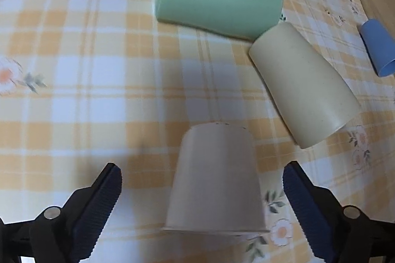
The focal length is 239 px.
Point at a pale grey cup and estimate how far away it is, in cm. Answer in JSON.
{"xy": [216, 179], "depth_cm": 12.2}
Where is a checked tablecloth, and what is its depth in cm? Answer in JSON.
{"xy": [110, 91], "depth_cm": 17.2}
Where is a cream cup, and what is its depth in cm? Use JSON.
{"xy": [303, 83], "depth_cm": 18.4}
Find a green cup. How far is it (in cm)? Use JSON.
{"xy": [218, 0], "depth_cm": 18.3}
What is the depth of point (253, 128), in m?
0.210
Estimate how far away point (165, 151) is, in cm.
17.2
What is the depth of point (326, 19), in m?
0.358
